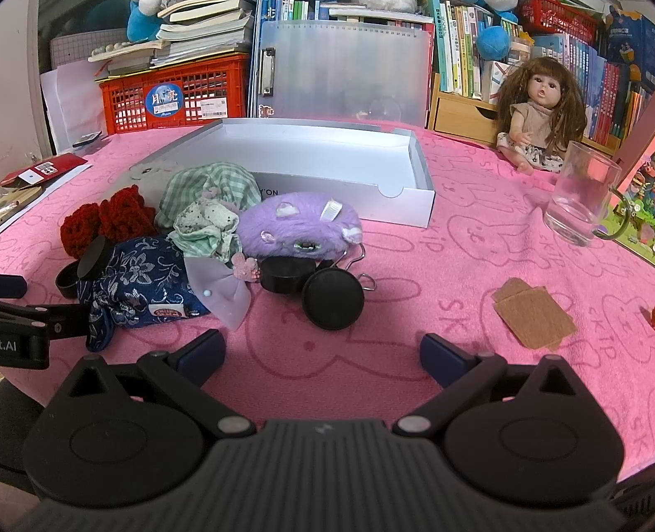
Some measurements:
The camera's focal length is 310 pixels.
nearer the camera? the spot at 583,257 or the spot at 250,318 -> the spot at 250,318
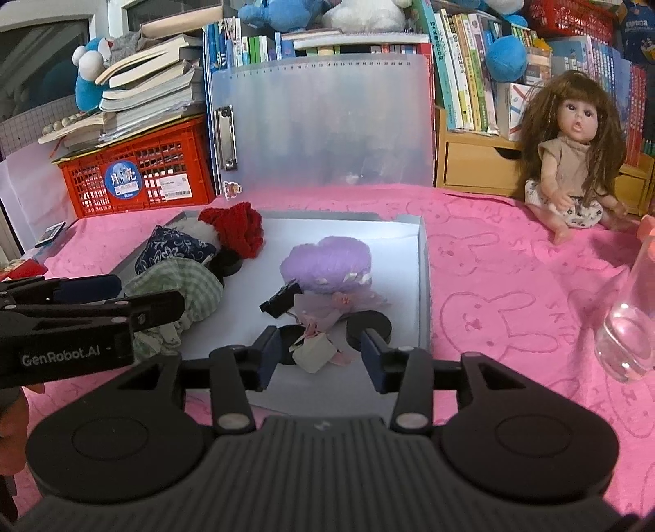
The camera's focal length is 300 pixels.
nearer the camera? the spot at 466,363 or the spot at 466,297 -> the spot at 466,363
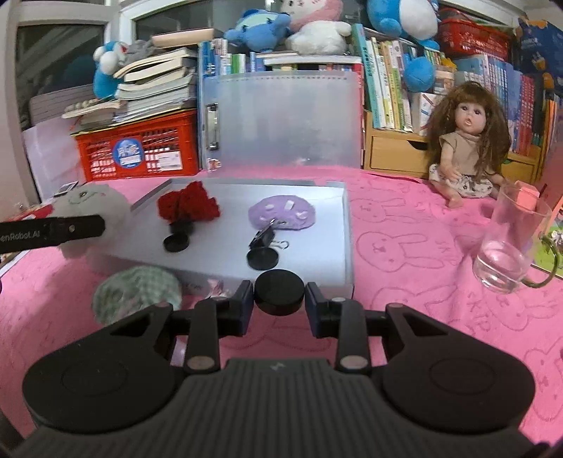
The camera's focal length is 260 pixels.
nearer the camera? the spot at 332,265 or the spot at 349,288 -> the spot at 349,288
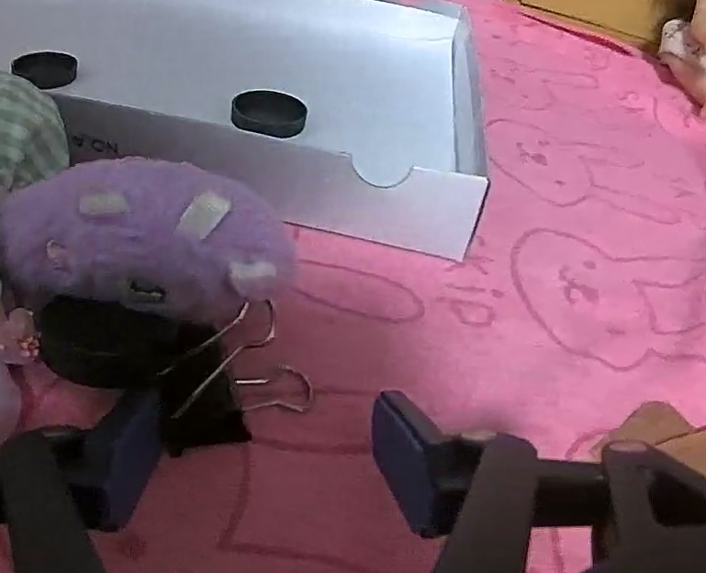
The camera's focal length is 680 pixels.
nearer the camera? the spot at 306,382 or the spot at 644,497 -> the spot at 644,497
